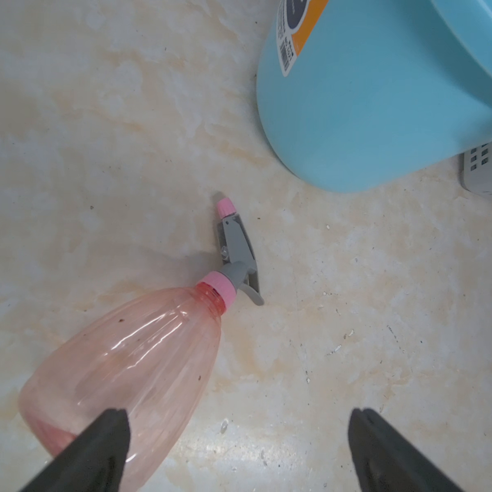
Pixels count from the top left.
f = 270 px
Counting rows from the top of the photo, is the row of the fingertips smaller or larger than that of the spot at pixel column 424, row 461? smaller
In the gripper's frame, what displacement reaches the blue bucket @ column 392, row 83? right 8.3 cm, up 9.9 cm, forward 10.0 cm
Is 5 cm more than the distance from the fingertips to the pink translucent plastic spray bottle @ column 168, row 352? no
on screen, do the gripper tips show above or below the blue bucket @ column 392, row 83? below
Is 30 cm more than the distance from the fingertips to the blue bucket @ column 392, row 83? yes
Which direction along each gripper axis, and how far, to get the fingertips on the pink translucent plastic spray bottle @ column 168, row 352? left 3.8 cm, down 4.0 cm, forward 6.5 cm
